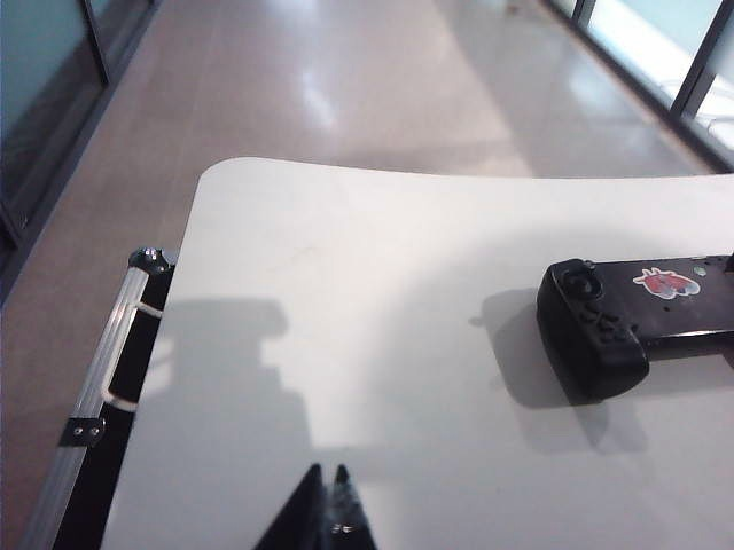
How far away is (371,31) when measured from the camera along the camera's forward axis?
297.3 cm

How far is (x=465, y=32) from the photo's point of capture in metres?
3.058

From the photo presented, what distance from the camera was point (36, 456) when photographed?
3.504ft

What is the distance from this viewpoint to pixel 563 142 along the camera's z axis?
7.145 ft

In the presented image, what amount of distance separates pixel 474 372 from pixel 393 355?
5.9 centimetres

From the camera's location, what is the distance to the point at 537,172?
6.547 feet

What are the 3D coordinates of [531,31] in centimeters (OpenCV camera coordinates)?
(93.2, -147.7, 315.3)

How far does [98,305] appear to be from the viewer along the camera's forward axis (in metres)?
1.376

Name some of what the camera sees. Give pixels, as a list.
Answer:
- metal-edged case (102,378)

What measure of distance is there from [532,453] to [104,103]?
232.0 centimetres

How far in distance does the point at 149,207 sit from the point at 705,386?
165.7 cm

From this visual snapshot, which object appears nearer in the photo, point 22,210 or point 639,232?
point 639,232

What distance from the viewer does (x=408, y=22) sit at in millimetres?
3125

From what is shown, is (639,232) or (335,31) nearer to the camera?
(639,232)

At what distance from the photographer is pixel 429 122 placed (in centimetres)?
224.4

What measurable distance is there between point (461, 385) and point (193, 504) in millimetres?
184

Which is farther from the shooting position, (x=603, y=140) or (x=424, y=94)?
(x=424, y=94)

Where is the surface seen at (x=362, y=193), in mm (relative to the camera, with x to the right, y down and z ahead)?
(-14, -83, 519)
